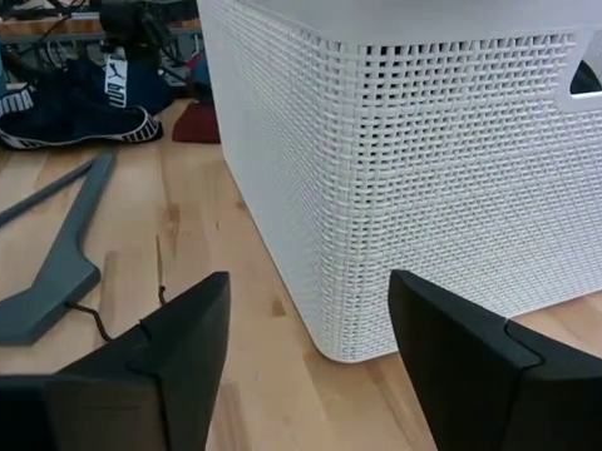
In the depth comparison of the point at x=114, y=125 and the point at x=419, y=297, the closer one is the point at x=419, y=297.
In the depth comparison of the point at x=294, y=102 and the point at x=8, y=20, the closer one is the point at x=294, y=102.
In the depth comparison of the point at x=539, y=356 and the point at x=383, y=257, the closer one is the point at x=539, y=356.
